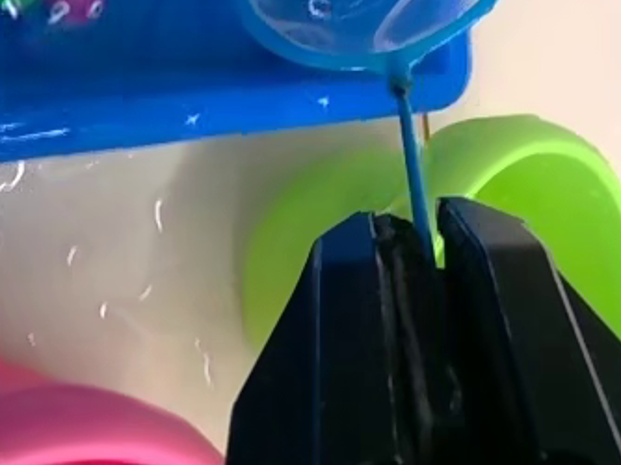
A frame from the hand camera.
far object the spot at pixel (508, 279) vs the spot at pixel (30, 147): spot at pixel (30, 147)
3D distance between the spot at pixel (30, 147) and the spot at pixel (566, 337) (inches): 4.5
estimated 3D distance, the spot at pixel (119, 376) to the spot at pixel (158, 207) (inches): 2.1
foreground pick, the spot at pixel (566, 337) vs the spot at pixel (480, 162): spot at pixel (566, 337)
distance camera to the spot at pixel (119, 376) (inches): 9.0
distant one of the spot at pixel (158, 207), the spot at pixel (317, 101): spot at pixel (158, 207)
